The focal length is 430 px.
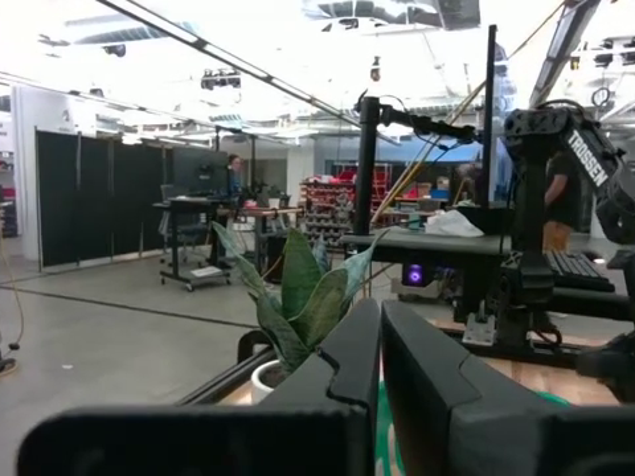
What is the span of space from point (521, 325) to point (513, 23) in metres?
3.704

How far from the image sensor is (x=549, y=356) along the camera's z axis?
2.210 feet

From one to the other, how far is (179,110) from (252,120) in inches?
32.96

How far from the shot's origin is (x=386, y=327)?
0.292 ft

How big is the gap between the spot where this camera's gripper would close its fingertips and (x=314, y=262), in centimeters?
32.7

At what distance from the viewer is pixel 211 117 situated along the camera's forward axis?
5185mm

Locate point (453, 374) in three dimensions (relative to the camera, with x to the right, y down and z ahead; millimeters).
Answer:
(21, 21, 65)

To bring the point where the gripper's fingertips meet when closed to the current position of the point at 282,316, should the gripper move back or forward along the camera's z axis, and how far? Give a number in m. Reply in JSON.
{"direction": "forward", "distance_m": 0.346}

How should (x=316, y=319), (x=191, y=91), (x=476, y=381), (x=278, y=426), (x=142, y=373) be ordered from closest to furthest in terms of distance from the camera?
(x=278, y=426), (x=476, y=381), (x=316, y=319), (x=142, y=373), (x=191, y=91)

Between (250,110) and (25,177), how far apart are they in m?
2.408

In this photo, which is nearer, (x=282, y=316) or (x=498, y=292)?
(x=282, y=316)

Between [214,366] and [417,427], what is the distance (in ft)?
8.111

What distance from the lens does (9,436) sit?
1.766m

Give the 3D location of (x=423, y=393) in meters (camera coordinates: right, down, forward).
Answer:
(0.017, 0.025, 0.068)

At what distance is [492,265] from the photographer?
845 mm

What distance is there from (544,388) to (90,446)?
690 millimetres

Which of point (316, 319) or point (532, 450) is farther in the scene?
point (316, 319)

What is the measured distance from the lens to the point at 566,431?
0.034m

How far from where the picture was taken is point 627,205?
1.566 feet

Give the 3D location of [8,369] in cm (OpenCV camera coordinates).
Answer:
(-164.2, 70.2, 234.6)

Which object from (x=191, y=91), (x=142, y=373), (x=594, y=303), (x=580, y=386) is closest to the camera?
(x=580, y=386)

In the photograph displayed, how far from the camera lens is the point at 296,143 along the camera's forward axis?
5.215m

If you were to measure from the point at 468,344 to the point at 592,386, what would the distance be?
0.641 feet

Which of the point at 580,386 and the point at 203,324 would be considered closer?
the point at 580,386

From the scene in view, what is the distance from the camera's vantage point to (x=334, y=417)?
0.035 metres

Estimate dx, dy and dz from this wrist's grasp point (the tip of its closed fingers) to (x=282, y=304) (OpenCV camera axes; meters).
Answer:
(-0.053, 0.052, 0.356)

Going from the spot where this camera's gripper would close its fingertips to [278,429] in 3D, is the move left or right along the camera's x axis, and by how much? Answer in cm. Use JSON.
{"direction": "left", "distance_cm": 1.9}
